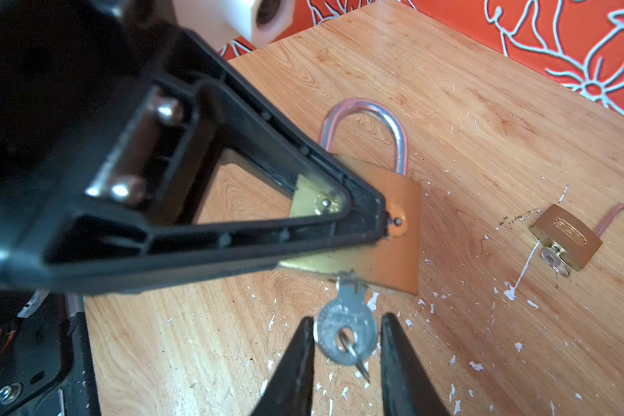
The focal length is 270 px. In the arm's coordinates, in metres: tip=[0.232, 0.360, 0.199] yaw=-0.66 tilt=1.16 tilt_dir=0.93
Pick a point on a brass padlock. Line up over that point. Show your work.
Brass padlock: pixel (385, 264)
Where the gripper would land: (344, 327)
Offset right in the picture ~ 0.015 m
Offset up in the picture ~ 0.014 m
Picture right, in the arm's axes = (cos(yaw), sin(yaw)) = (cos(-0.66), sin(-0.66)) = (0.790, -0.613)
Picture up, in the arm's axes = (-sin(yaw), cos(yaw)) = (0.613, 0.790)
Move = offset right * picture right + offset up * picture up = 0.015 * (0.790, -0.613) + 0.014 * (0.613, 0.790) = (0.020, 0.002) m
New position = tip + move = (0.232, 0.360) + (0.020, 0.002) = (0.252, 0.362) m
Distance to move = sqrt(0.020**2 + 0.002**2) = 0.02010 m
Already lined up (within 0.02 m)? 0.02010 >= 0.02, so no
